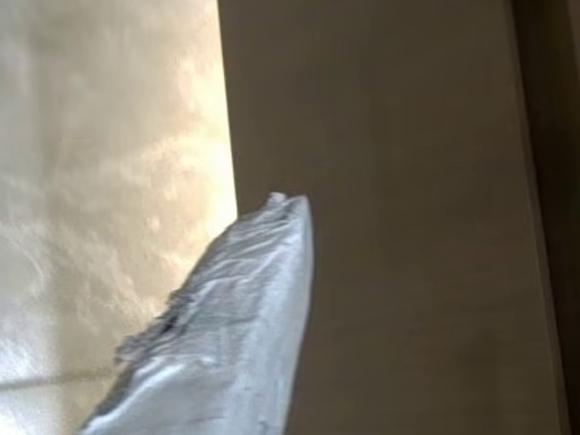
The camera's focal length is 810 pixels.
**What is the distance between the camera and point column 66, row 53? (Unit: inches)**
27.5

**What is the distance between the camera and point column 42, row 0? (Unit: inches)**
27.7

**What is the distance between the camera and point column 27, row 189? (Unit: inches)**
25.9

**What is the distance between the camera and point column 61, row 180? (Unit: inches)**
26.4

